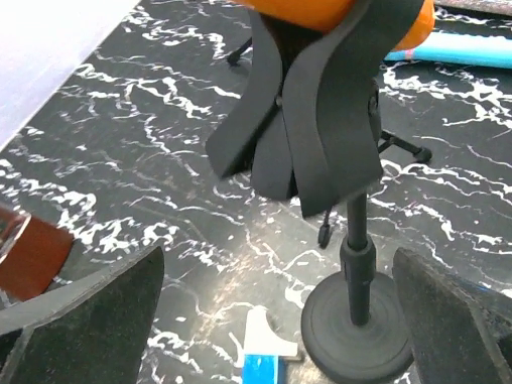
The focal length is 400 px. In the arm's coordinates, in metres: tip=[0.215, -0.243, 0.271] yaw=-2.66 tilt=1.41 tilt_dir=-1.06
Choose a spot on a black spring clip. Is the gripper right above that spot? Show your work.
Black spring clip: at (310, 115)
Going straight down, the gripper lands at: (327, 366)
Error right in the image: about 0.019 m, ignoring height (the point only appears left of the landing spot because of the viewpoint)
Error up in the image: about 0.017 m
Image right, in the arm's axes = (cos(yaw), sin(yaw)) = (cos(-2.66), sin(-2.66)) = (-0.886, -0.463)
Image up, in the arm's axes = (-sin(yaw), cos(yaw)) = (0.463, -0.886)
Move = error right * image right + error up * image up = 0.019 * (-0.886, -0.463) + 0.017 * (0.463, -0.886) = (-0.009, -0.024) m
Goal = tip + move = (0.215, -0.243) + (-0.009, -0.024) = (0.206, -0.267) m
Length of the move = sqrt((-0.009)^2 + (-0.024)^2) = 0.026 m
Lined up (within 0.02 m)? 0.026 >= 0.02, so no
